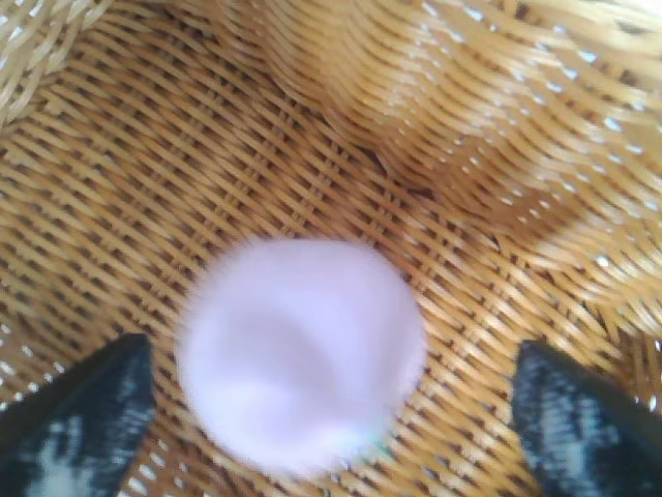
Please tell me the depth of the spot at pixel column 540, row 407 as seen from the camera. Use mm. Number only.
109
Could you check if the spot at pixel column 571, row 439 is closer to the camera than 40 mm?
Nope.
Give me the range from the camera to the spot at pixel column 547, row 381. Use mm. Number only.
106
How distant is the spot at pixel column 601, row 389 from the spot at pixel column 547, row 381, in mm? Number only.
12
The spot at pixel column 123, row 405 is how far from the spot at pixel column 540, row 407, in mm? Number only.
84
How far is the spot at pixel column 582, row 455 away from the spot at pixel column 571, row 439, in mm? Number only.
4
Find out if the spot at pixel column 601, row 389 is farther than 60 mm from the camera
Yep.
